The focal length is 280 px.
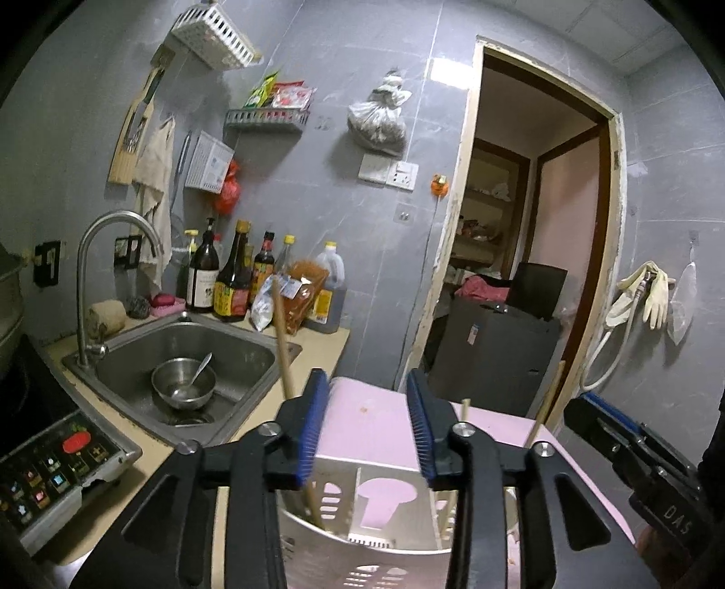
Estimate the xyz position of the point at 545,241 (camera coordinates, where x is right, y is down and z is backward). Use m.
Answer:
(1.229, -0.436, -1.558)

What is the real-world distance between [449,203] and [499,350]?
2.611 ft

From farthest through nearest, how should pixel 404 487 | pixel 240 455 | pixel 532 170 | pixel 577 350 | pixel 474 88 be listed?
pixel 532 170, pixel 577 350, pixel 474 88, pixel 404 487, pixel 240 455

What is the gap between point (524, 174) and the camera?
180.2 centimetres

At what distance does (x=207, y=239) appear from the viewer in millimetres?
657

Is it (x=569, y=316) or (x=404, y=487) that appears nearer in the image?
(x=404, y=487)

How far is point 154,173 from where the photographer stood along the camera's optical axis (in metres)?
0.44

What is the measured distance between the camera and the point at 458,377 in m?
1.36

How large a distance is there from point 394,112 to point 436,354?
4.784 ft

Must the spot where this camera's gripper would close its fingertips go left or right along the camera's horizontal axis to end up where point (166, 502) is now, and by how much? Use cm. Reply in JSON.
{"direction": "left", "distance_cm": 5.5}

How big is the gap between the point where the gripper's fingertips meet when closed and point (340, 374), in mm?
806

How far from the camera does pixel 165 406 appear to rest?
47.9 cm

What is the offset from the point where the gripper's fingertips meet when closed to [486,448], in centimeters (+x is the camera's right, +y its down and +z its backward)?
(3.6, 0.7, 6.3)

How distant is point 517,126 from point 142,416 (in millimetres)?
2611

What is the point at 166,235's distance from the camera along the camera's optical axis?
0.54m

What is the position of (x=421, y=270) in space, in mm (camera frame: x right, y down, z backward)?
(175, -108, -834)

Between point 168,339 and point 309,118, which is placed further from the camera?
point 309,118

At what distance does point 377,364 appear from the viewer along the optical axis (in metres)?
0.90

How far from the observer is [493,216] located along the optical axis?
202.7 centimetres

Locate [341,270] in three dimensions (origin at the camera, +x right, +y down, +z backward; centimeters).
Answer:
(-6.2, -9.9, -77.4)

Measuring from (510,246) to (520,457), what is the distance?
222.3cm

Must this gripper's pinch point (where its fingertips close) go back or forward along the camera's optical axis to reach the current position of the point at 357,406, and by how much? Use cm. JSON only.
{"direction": "forward", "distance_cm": 31.9}

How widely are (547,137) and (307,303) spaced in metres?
2.17

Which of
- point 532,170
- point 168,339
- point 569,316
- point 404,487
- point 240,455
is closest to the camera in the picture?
point 240,455

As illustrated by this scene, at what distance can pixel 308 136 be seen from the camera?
76.4 cm

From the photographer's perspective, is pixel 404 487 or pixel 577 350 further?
pixel 577 350

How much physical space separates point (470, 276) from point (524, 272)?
1.431 feet
